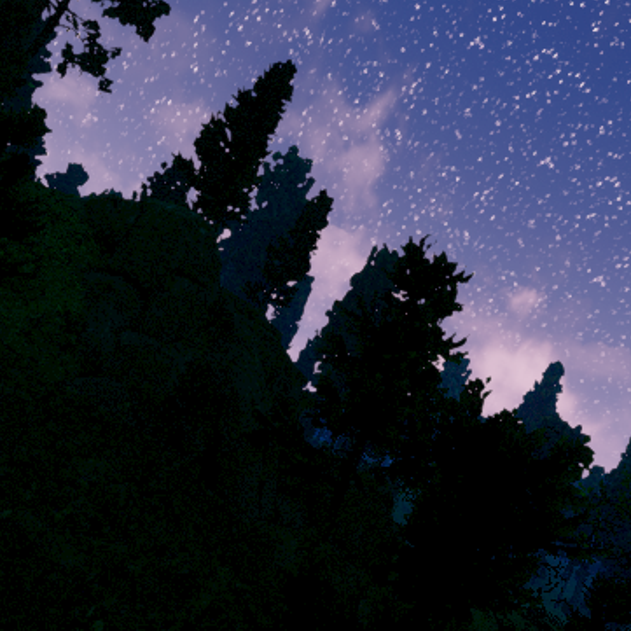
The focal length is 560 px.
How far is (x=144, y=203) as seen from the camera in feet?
100.0

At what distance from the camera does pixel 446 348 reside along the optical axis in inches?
639

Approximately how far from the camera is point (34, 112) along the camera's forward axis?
42.9 ft

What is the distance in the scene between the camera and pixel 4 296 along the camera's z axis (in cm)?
2390

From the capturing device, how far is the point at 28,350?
22942 mm

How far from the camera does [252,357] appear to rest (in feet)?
101

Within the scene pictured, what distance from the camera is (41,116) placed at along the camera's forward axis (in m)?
13.1

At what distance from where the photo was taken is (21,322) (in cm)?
2372
